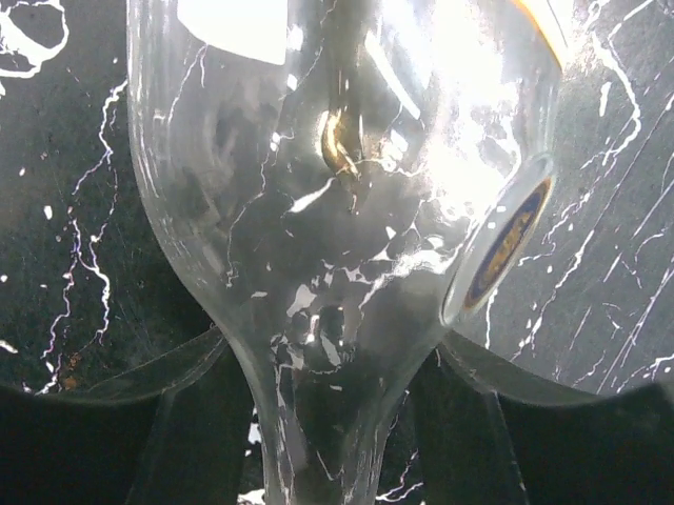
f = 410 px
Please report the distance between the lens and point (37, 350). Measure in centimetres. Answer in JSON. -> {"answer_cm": 15.2}
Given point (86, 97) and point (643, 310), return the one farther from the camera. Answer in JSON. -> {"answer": "point (643, 310)"}
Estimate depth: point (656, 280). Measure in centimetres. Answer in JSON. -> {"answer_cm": 15.8}
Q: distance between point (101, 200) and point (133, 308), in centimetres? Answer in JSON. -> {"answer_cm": 4.0}
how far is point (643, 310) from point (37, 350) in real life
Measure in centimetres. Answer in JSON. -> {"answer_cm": 23.3}
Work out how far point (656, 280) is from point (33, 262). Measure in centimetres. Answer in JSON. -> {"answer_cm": 23.3}
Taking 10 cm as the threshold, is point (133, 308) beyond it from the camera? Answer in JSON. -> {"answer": true}
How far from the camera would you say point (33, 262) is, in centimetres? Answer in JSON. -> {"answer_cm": 14.5}
